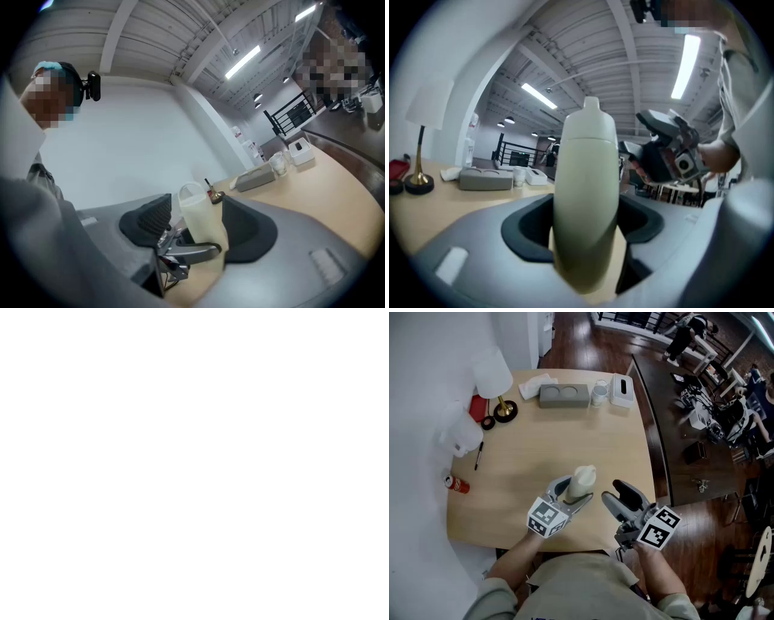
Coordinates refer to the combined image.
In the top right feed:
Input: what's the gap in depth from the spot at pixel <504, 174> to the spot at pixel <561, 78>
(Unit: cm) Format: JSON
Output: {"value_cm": 128}
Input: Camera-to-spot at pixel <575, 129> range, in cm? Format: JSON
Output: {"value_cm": 7}
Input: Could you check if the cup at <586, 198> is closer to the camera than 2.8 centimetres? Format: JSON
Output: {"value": false}
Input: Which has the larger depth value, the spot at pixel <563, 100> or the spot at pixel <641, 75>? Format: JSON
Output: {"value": "spot at pixel <563, 100>"}
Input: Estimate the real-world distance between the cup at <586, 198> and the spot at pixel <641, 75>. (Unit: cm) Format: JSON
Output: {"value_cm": 241}
